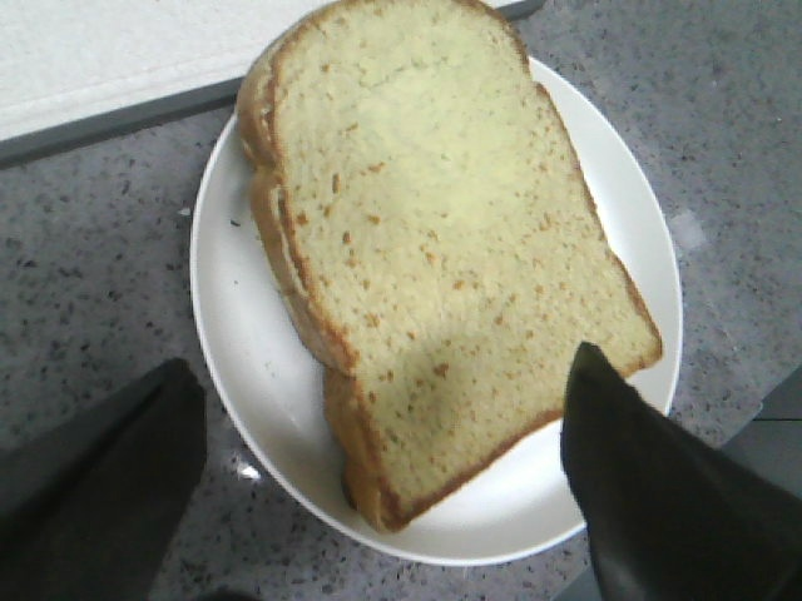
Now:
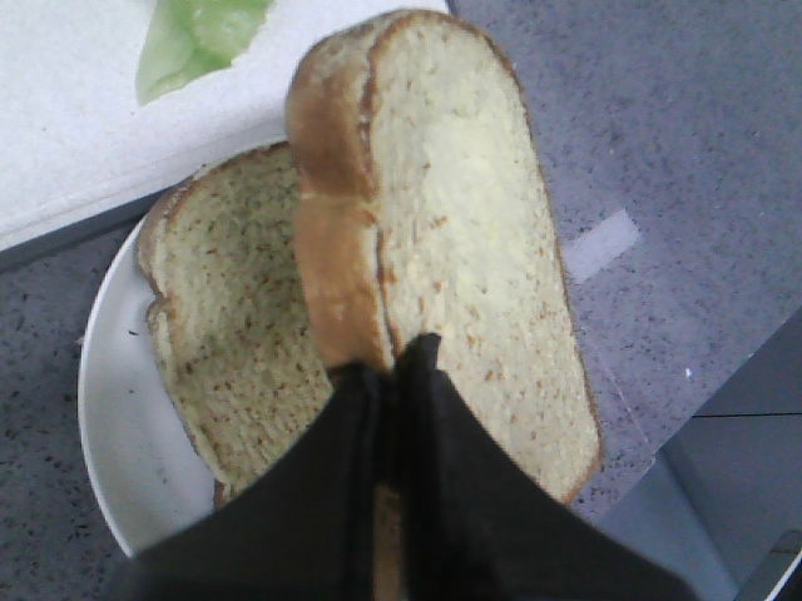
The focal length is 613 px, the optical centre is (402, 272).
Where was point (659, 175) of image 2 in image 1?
[764, 113]
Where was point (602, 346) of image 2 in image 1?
[706, 279]
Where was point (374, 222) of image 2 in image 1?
moved
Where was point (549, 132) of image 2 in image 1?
[650, 57]
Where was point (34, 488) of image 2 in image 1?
[134, 352]
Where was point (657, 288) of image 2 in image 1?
[763, 227]
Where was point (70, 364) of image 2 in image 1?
[173, 234]
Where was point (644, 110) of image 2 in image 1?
[747, 47]
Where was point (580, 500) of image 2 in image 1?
hidden
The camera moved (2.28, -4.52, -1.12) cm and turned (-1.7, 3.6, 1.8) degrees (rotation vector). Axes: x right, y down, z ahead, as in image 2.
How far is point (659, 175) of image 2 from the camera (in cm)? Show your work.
Same point in image 1: (764, 113)
Lens distortion: small
Without the rotation = (764, 113) rotated by (1.7, -3.6, -1.8) degrees = (711, 89)
Disparity in y = 89 − 175 = -86 px
Pixels from centre = 89 − 272 = -183 px
Depth = (focal length × move down − pixels from centre × move ahead) ÷ disparity = (613 × (-4.52) − (-183) × (-1.12)) ÷ (-86) = (-2770.76 − 204.96) ÷ (-86) = -2975.72 ÷ (-86) = 34.6 cm
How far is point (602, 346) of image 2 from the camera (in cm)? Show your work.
Same point in image 1: (706, 279)
Lens distortion: small
Without the rotation = (706, 279) rotated by (1.7, -3.6, -1.8) degrees = (659, 252)
Disparity in y = 252 − 346 = -94 px
Pixels from centre = 252 − 272 = -20 px
Depth = (focal length × move down − pixels from centre × move ahead) ÷ disparity = (613 × (-4.52) − (-20) × (-1.12)) ÷ (-94) = (-2770.76 − 22.4) ÷ (-94) = -2793.16 ÷ (-94) = 29.7 cm
